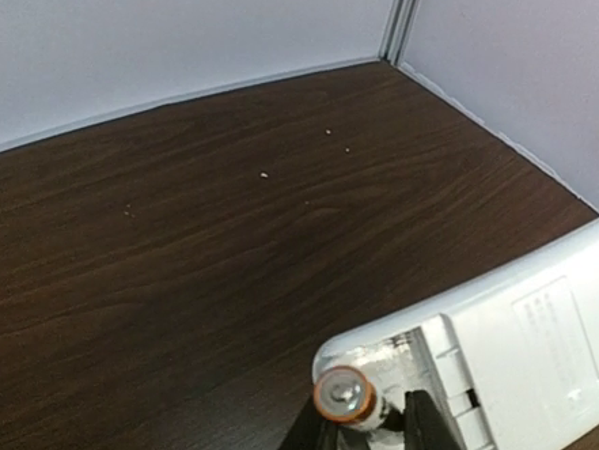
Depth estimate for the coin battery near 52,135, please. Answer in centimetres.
not found
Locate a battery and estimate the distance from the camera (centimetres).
345,392, 7.4 centimeters
